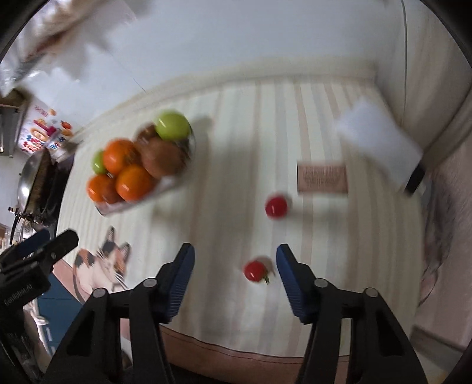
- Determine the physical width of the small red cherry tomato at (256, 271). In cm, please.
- Around 3.0 centimeters.
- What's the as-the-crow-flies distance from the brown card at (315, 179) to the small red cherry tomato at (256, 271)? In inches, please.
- Around 5.8 inches.
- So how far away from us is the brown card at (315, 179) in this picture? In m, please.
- Around 0.236 meters.
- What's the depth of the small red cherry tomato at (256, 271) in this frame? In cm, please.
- Around 20.5 centimeters.
